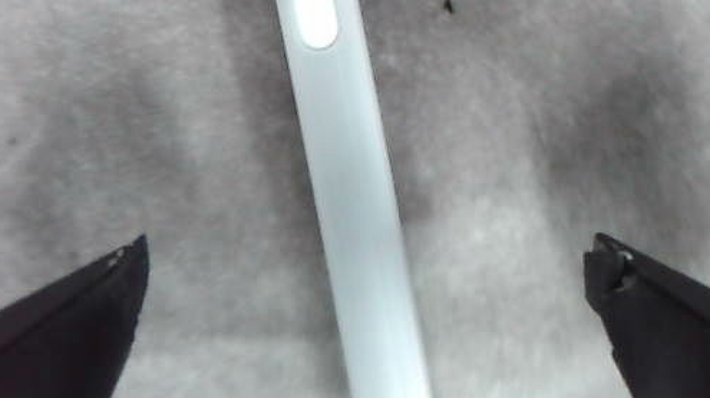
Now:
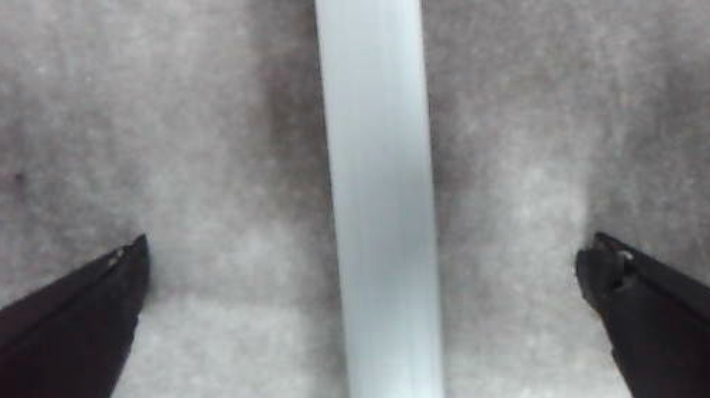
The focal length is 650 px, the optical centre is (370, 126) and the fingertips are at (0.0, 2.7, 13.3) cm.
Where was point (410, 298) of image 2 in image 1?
[390, 311]
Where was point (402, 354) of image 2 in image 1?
[390, 357]
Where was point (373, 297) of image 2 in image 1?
[360, 307]
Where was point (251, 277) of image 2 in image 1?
[266, 315]
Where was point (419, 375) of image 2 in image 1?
[407, 374]
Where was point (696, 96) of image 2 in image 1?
[600, 129]
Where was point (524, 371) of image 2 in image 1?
[494, 369]
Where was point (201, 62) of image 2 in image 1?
[210, 145]
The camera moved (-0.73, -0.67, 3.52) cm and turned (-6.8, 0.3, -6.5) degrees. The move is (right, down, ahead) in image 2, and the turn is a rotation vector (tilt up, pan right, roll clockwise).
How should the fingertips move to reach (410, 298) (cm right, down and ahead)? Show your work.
In image 1: (390, 311)
Lens distortion: small
Corrected for the turn = (390, 311) rotated by (6.8, -0.3, 6.5) degrees = (370, 231)
Disparity in y = 231 - 298 = -67 px
Pixels from centre = 231 - 126 = 105 px
Depth = (focal length · move down - pixels from centre · move ahead) / disparity = (650 · (-0.67) - 105 · 3.52) / (-67) = (-435.5 - 369.6) / (-67) = -805.1 / (-67) = 12.0 cm
Right of the camera = (x - centre x) · depth / focal length = (410 - 370) · 12.0 / 650 = 0.7 cm
Down from the camera = (y - centre y) · depth / focal length = (298 - 126) · 12.0 / 650 = 3.2 cm
From the fingertips = (right, down, depth) - fingertips = (0.7, 3.2, 12.0) - (0.0, 2.7, 13.3) = (0.7, 0.5, -1.3) cm
Between the fingers? yes
